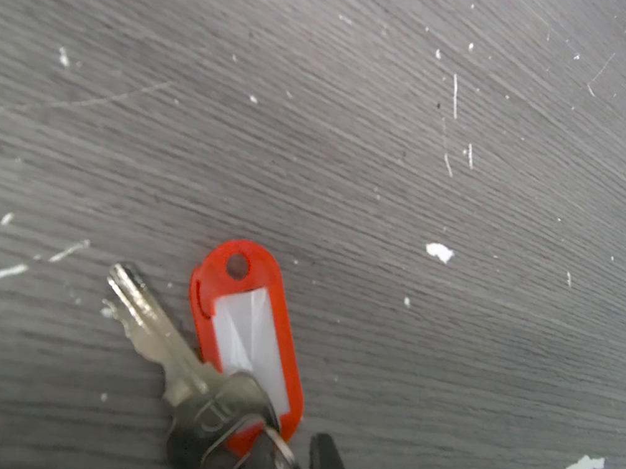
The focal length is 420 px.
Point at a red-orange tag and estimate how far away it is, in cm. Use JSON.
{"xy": [237, 298], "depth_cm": 9.8}
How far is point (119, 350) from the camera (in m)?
0.086
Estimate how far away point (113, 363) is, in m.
0.086
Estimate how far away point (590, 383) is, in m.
0.176
